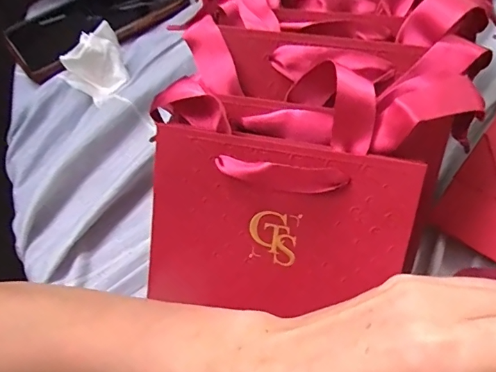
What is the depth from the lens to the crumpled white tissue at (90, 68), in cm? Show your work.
Edge pixels: (60, 77), (111, 27)
Physical span across the view ≈ 5.8 cm
Span in pixels = √((111 − 60)² + (77 − 27)²) = 71 px
Focal length ≈ 430 px
Depth = focal length × physical span / span in pixels = 430 × 5.8 / 71 = 35.1 cm
